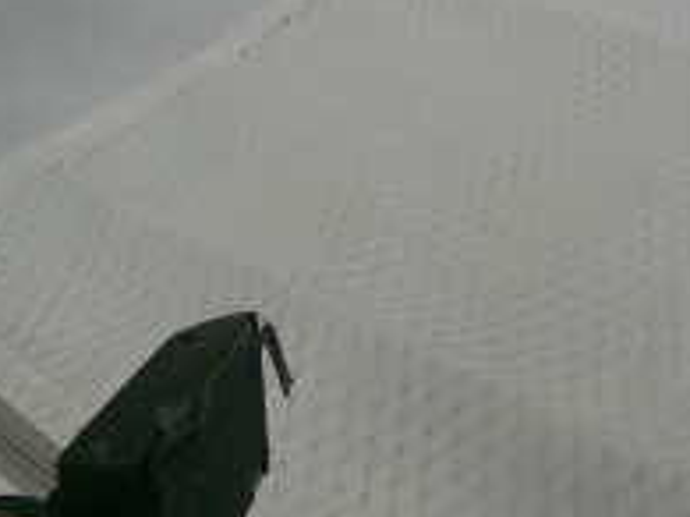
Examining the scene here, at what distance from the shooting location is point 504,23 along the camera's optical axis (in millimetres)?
291

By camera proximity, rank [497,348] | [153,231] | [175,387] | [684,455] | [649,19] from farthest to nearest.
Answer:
[649,19] > [153,231] > [497,348] > [684,455] > [175,387]

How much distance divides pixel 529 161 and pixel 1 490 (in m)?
0.169

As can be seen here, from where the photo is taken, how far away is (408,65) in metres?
0.282

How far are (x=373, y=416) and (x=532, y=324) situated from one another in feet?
0.157

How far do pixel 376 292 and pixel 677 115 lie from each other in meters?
0.119

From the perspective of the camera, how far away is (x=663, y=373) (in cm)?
17.8

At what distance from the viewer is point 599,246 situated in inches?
8.22

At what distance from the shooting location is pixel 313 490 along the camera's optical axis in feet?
0.565

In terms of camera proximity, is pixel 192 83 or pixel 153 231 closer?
pixel 153 231

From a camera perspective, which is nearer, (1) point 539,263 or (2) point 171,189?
(1) point 539,263

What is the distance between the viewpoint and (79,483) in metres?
0.070

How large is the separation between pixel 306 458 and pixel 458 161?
0.110 m

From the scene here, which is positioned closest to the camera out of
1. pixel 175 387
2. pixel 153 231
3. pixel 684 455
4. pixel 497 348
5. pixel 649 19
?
pixel 175 387

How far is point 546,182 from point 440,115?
4.8cm

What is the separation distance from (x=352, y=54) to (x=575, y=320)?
0.474 ft

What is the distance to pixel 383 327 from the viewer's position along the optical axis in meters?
0.196

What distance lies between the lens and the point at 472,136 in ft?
0.820

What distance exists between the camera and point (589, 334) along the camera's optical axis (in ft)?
0.621

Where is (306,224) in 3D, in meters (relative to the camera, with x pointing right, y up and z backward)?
(-0.010, 0.009, -0.230)

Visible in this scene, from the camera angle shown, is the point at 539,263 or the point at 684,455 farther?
the point at 539,263

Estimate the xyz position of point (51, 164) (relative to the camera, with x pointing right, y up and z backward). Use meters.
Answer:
(-0.094, 0.030, -0.268)

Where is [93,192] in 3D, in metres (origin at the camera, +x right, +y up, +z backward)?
(-0.077, 0.020, -0.254)
